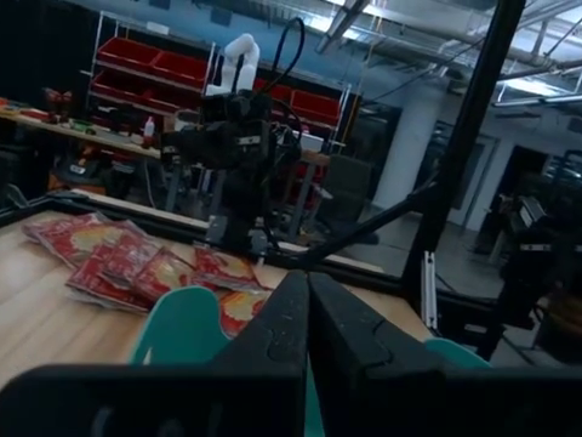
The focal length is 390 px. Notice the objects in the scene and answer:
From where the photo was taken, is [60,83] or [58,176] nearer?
[58,176]

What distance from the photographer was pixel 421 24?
4177 mm

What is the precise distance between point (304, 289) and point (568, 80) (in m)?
6.091

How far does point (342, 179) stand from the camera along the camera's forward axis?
3690mm

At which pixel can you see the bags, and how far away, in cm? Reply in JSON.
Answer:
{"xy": [140, 260], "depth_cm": 53.4}

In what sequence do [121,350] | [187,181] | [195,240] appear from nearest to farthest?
[121,350] < [195,240] < [187,181]

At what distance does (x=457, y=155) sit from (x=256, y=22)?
476.3cm

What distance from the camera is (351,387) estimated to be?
64mm

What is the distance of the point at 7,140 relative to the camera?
111.09 inches

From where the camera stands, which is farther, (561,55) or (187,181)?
(561,55)

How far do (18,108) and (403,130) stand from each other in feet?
14.303

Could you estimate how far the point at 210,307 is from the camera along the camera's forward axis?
32.8 centimetres

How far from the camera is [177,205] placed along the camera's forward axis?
3314mm

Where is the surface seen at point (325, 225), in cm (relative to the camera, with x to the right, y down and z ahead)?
(31.0, 6.2, 362.2)

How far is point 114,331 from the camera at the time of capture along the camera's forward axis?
0.422 metres

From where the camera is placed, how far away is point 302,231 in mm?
3424

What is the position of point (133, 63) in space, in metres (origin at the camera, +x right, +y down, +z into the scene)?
(-1.544, -1.517, 3.779)

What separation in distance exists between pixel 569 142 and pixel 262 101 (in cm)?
587.5
